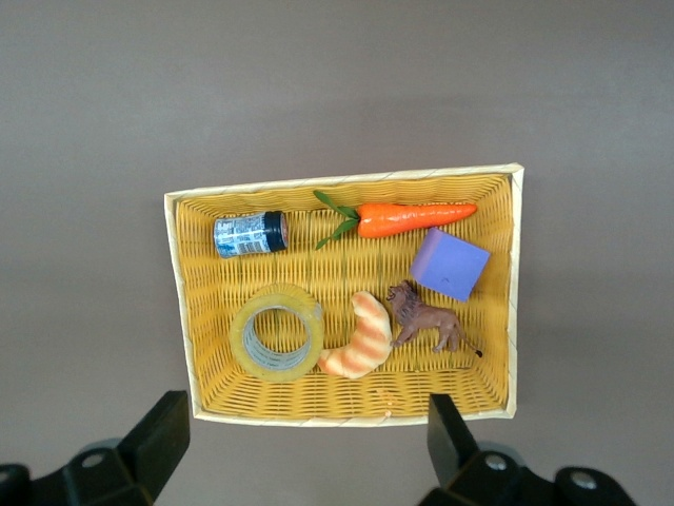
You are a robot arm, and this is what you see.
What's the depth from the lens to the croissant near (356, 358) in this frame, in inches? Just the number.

19.7

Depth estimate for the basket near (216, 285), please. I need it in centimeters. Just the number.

52.4

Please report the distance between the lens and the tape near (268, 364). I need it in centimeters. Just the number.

49.2

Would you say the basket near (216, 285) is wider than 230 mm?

Yes

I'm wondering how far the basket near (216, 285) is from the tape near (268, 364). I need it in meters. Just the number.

0.122

